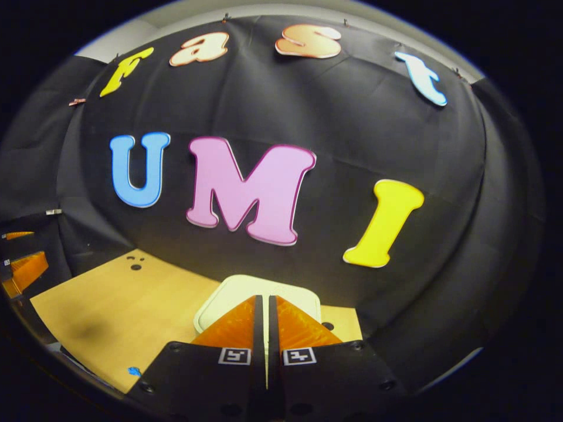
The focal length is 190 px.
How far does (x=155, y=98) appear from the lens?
1.332 ft

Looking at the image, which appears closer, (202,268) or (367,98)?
(367,98)

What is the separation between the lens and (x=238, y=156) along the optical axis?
0.451m

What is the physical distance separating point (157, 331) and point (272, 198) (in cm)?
57.5

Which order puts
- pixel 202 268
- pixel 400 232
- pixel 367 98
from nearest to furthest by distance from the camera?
pixel 367 98, pixel 400 232, pixel 202 268

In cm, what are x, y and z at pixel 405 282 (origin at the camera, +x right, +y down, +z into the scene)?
(45.0, 27.8, 51.9)

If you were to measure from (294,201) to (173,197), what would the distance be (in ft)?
1.221

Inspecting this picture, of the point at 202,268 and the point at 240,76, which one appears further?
the point at 202,268

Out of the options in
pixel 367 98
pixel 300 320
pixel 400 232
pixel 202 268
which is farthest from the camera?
pixel 202 268

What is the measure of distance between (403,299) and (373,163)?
583 millimetres

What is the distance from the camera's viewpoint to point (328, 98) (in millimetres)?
384

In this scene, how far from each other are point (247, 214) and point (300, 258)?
21.5cm

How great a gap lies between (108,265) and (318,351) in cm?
95.3

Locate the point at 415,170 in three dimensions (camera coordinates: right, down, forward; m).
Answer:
(0.357, -0.125, 0.395)

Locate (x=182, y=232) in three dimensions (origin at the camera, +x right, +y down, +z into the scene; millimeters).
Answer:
(-337, 82, 579)

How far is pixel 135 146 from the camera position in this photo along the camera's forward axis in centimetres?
45.6

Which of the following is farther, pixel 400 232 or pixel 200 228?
pixel 200 228

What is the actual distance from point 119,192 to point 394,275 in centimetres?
105.3

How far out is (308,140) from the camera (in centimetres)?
42.0

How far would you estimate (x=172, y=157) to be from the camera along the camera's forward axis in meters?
0.473

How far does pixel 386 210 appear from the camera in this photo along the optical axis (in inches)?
17.21

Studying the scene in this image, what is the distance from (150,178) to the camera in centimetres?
49.5

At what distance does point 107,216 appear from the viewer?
614 mm
